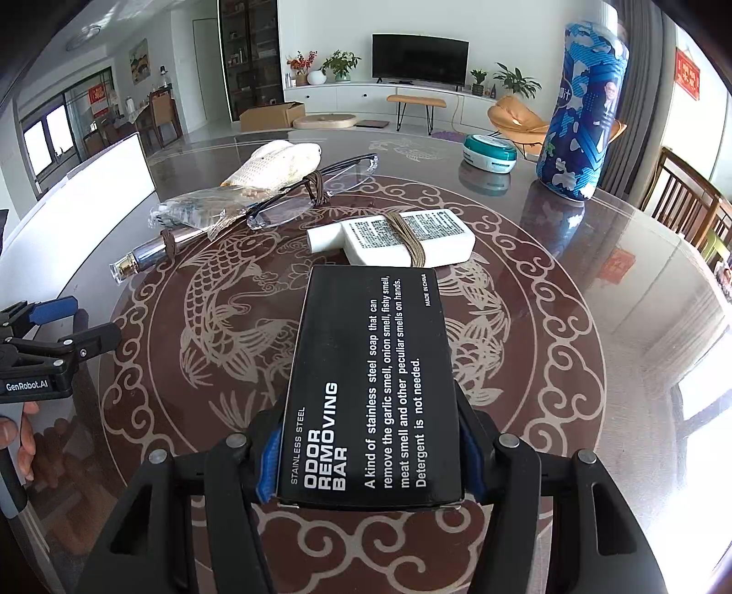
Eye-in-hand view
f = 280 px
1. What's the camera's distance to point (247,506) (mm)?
50 mm
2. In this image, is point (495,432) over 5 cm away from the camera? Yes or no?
Yes
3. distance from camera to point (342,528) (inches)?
3.5 in
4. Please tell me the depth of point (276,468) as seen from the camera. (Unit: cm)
7.2 cm
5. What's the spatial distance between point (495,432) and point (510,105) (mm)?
2261 mm
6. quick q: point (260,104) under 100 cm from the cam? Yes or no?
No
